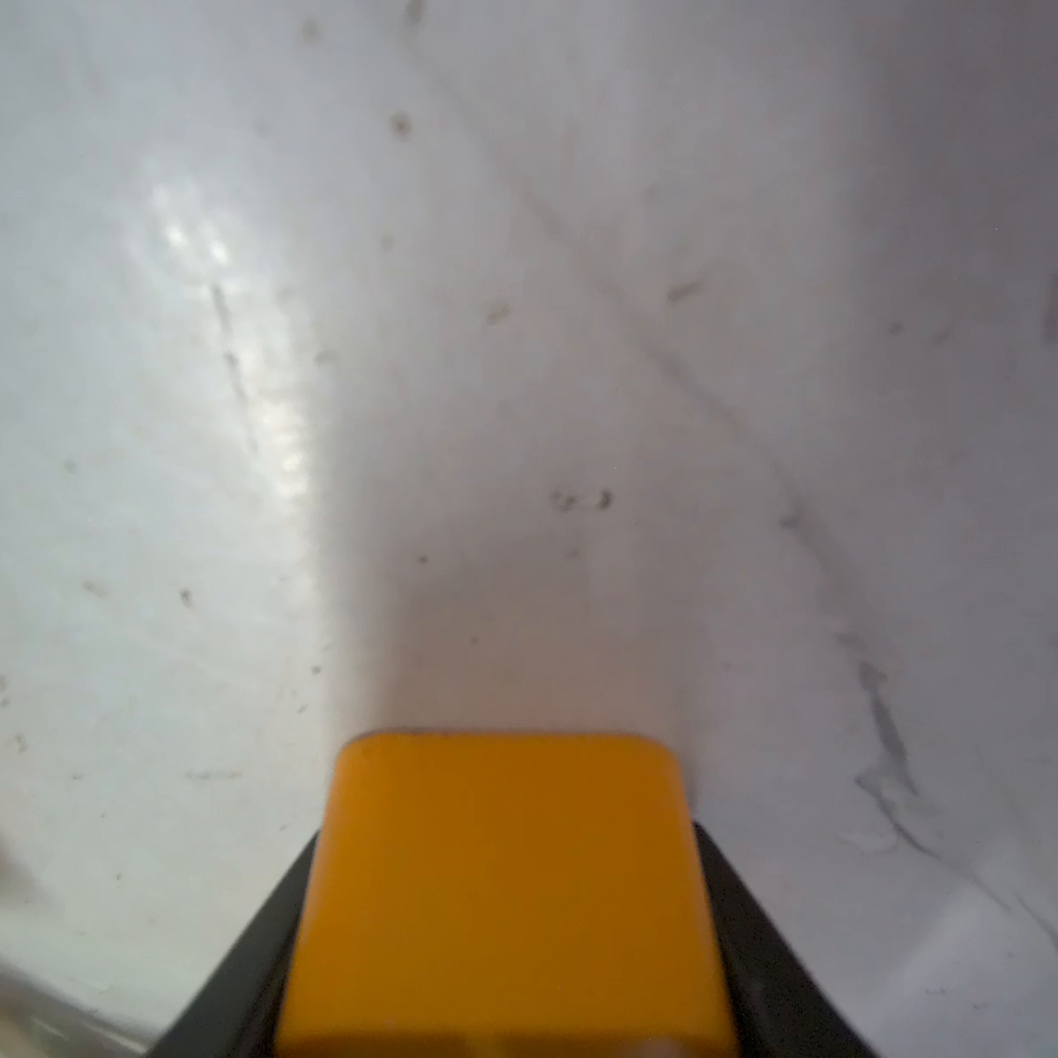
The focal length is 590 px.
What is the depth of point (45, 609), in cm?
6.7
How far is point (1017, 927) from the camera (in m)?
0.113
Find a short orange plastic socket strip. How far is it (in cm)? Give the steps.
Pixel: (502, 908)
Edge pixels: (307, 895), (707, 895)
Span in pixels = 707 − 307 = 400 px
Actual span ≈ 4.6 cm
Distance = focal length × actual span ÷ span in pixels = 590 × 4.6 ÷ 400 = 6.8 cm
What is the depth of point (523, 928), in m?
0.065
